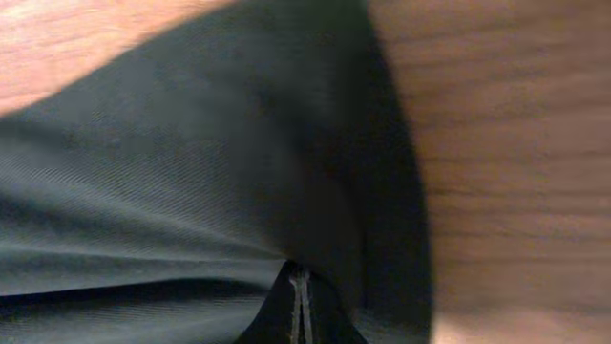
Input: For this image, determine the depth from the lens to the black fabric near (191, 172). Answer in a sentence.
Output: The distance from the camera to the black fabric near (191, 172) comes out to 10.3 cm.
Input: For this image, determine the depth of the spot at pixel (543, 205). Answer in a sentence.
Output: The distance from the camera to the spot at pixel (543, 205) comes out to 7.8 cm.
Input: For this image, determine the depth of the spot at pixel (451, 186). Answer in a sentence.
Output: The distance from the camera to the spot at pixel (451, 186) comes out to 8.4 cm.
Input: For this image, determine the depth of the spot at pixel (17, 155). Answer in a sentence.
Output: The distance from the camera to the spot at pixel (17, 155) comes out to 12.4 cm.
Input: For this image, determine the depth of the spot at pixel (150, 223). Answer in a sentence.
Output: The distance from the camera to the spot at pixel (150, 223) comes out to 11.1 cm.
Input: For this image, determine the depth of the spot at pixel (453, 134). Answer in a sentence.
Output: The distance from the camera to the spot at pixel (453, 134) comes out to 8.1 cm.
